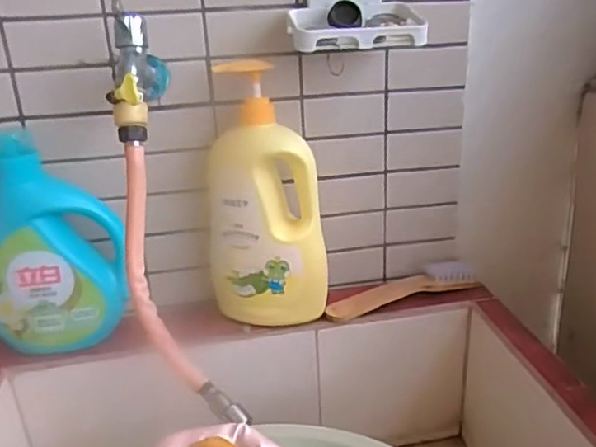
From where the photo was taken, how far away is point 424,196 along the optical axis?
0.749 m

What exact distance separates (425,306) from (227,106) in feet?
1.071

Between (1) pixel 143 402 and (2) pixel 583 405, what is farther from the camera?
(1) pixel 143 402

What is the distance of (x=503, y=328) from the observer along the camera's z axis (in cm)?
64.7

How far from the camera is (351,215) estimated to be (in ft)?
2.402

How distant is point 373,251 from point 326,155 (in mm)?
141

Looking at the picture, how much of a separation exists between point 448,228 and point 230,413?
38.8cm

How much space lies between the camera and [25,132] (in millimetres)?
618

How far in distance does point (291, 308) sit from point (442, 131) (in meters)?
0.276

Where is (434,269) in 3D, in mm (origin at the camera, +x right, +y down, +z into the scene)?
(167, 56, 732)

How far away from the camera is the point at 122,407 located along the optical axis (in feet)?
2.353

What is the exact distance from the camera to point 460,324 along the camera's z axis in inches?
28.46

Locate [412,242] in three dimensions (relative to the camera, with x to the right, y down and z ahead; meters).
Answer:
(0.147, 0.025, 0.768)

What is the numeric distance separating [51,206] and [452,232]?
0.471 meters

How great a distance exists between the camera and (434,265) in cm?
73.5

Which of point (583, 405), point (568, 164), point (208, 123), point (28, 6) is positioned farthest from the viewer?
point (568, 164)

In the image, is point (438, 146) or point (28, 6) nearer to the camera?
point (28, 6)

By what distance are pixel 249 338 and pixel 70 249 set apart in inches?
8.32

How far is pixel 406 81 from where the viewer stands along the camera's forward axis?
0.687 m

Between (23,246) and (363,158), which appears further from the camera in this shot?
(363,158)

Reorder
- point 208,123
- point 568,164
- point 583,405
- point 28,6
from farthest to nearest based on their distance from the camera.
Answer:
point 568,164, point 208,123, point 28,6, point 583,405

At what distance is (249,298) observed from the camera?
2.176 ft

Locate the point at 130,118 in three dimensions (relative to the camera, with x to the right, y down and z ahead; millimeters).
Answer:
(-140, -88, 515)
